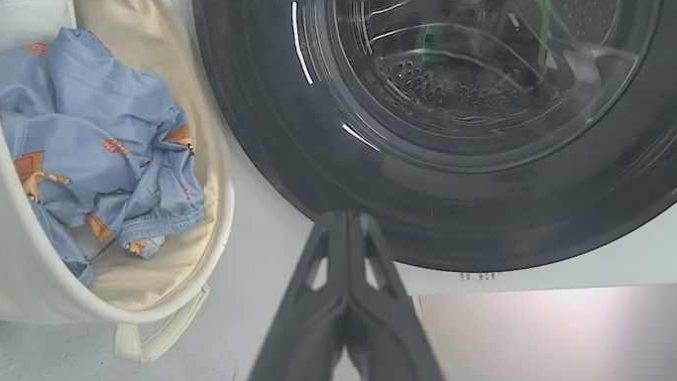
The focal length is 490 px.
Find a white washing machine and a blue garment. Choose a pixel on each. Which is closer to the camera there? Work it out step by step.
White washing machine: pixel (567, 37), depth ≈ 43.9 cm
Blue garment: pixel (96, 131), depth ≈ 38.7 cm
Depths: 38.7 < 43.9
Closer to the camera: blue garment
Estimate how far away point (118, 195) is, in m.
0.429
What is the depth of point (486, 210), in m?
0.478
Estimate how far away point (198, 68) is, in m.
0.506
